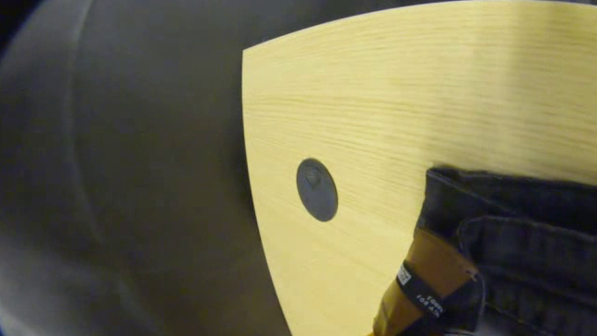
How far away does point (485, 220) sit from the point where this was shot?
It's 10.9 centimetres away.
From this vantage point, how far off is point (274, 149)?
Estimated at 29.5 centimetres.
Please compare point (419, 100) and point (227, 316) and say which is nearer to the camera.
Point (419, 100) is the nearer one.
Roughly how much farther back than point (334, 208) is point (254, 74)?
Looks like 8.3 centimetres.
